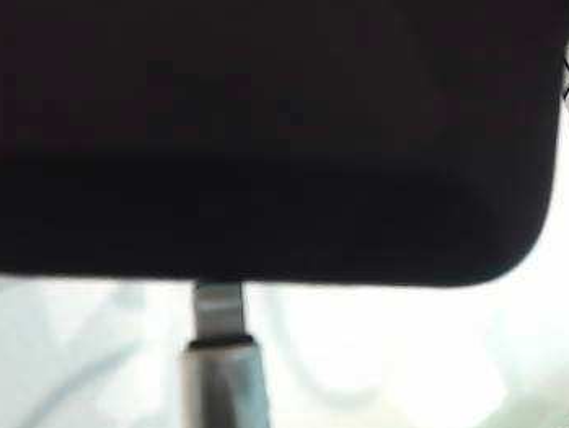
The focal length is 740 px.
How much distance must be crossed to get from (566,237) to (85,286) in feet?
0.872

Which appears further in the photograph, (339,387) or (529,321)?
(529,321)

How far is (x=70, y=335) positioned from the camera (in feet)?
0.794

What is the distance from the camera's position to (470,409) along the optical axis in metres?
0.339

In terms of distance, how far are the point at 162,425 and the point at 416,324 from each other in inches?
5.04

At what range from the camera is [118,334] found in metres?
0.251

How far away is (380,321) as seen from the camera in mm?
317

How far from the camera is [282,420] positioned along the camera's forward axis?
281 millimetres

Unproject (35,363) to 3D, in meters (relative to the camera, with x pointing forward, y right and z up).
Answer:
(0.234, -0.078, -0.047)

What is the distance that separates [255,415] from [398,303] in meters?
0.244

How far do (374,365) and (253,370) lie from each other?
0.233 metres

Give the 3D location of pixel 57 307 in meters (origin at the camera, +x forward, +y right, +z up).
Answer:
(0.241, -0.073, -0.030)

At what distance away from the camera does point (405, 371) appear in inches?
12.62

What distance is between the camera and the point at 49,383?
0.773ft

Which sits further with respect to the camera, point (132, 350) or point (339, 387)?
point (339, 387)

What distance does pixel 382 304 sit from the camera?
0.318m

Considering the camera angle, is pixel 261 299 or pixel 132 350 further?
pixel 261 299
